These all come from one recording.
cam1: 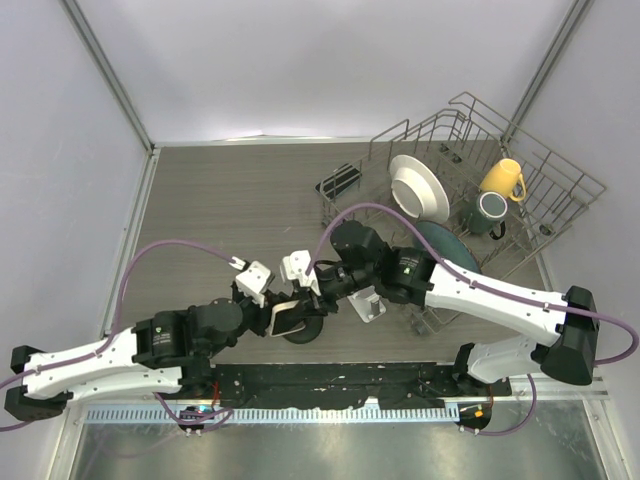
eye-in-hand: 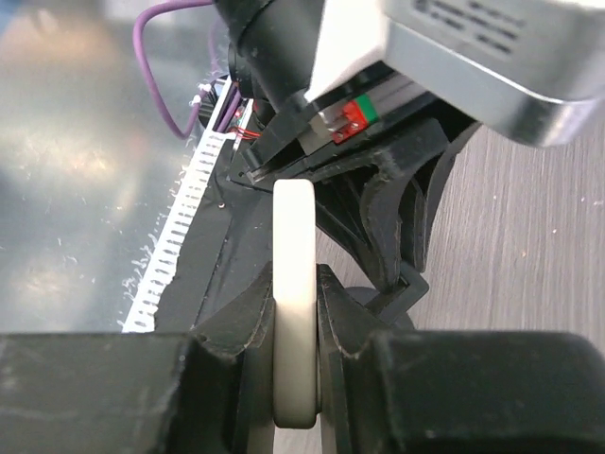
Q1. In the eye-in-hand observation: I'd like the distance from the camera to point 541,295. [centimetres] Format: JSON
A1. {"answer_cm": 38.4}

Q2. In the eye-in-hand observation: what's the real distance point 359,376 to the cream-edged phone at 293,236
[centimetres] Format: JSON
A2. {"answer_cm": 6.1}

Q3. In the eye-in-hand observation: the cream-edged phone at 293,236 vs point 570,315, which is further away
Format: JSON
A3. {"answer": "point 570,315"}

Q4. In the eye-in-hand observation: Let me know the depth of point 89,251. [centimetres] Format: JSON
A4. {"answer_cm": 39.2}

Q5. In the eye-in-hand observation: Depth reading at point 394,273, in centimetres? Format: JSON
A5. {"answer_cm": 18.3}

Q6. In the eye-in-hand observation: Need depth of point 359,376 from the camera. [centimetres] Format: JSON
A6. {"answer_cm": 4.3}

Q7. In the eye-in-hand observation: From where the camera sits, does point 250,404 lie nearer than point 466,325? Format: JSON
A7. {"answer": true}

